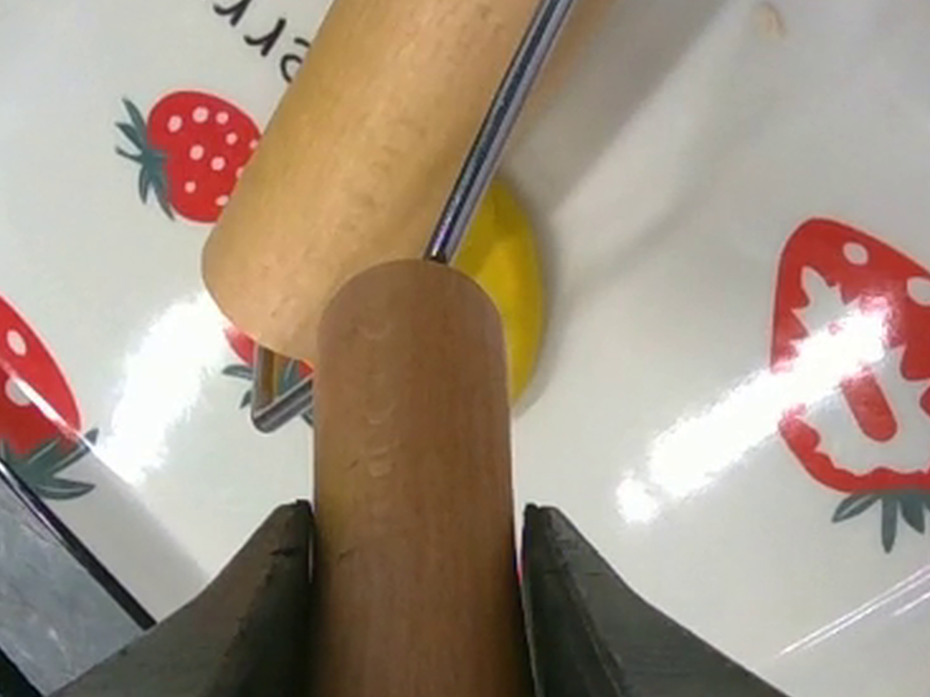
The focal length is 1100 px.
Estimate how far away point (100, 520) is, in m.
0.327
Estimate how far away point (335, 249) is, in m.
0.203
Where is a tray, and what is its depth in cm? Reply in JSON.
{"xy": [921, 411], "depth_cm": 21.2}
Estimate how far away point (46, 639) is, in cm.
37.9
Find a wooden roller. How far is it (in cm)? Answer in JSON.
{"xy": [333, 209], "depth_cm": 19.8}
